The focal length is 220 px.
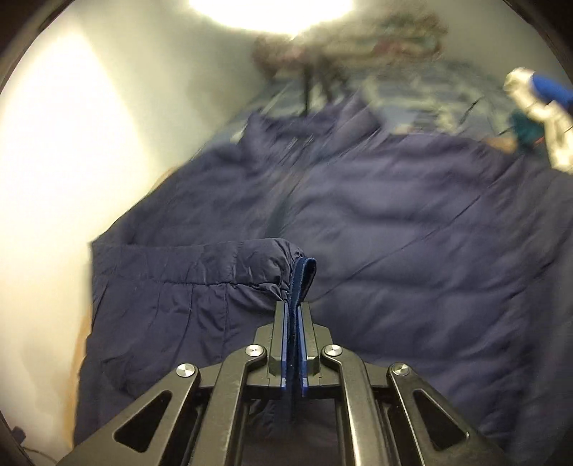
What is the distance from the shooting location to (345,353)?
0.240ft

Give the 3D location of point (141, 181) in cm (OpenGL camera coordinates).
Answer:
(-34.2, 15.2, -41.4)

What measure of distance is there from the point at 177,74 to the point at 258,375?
764 mm

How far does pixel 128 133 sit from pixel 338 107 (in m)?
0.456

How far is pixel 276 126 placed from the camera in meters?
0.286

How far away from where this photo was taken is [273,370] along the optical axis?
6.9 centimetres

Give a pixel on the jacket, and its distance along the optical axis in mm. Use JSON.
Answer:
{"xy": [411, 229], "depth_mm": 141}

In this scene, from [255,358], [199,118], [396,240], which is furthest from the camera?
[199,118]

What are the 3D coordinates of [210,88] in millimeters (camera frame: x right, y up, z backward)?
(-278, 571, -605)

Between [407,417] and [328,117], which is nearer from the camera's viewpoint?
[407,417]

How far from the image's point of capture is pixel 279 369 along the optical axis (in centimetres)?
6.9

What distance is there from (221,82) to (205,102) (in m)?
0.164

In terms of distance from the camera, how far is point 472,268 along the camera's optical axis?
110 mm

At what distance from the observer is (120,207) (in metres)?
0.366

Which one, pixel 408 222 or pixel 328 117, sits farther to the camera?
pixel 328 117

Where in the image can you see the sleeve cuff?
[303,280]

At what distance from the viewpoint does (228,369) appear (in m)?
0.064

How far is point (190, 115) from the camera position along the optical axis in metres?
0.538
